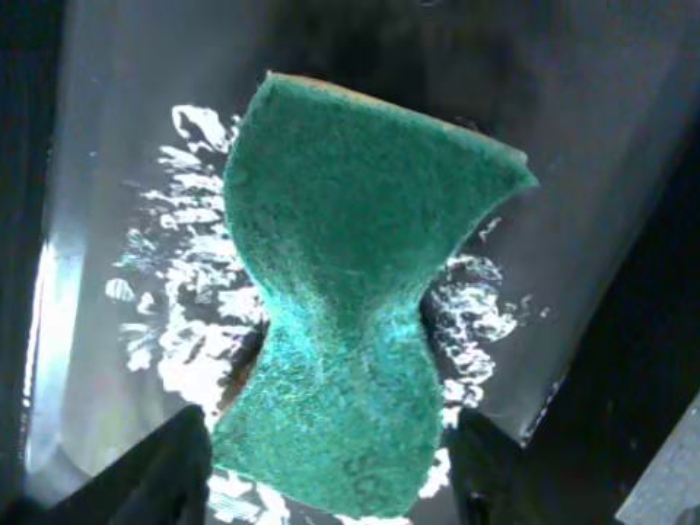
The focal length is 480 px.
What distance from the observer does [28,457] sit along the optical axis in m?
0.171

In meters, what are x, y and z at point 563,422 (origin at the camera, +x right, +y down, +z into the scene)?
(0.068, 0.051, 0.153)

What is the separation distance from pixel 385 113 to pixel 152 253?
0.088 m

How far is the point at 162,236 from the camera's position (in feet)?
0.479

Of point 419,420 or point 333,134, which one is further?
point 419,420

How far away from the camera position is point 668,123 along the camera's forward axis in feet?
0.437

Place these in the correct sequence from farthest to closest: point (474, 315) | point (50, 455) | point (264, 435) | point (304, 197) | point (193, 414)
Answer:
point (50, 455) → point (474, 315) → point (264, 435) → point (304, 197) → point (193, 414)

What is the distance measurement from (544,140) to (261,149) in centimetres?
8.1

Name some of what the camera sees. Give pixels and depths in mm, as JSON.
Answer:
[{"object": "green sponge", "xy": [356, 232], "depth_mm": 111}]

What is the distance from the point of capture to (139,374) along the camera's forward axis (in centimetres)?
16.2

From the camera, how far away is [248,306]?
0.501 feet

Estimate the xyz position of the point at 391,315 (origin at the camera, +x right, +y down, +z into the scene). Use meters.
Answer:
(0.010, 0.014, 0.121)

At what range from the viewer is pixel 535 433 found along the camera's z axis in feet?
0.537

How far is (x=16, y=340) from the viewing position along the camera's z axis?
148mm

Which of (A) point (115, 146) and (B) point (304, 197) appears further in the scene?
(A) point (115, 146)

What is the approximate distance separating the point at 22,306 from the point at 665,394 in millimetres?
187

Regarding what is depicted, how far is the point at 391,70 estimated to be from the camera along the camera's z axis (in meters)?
0.129

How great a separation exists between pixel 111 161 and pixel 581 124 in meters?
0.136
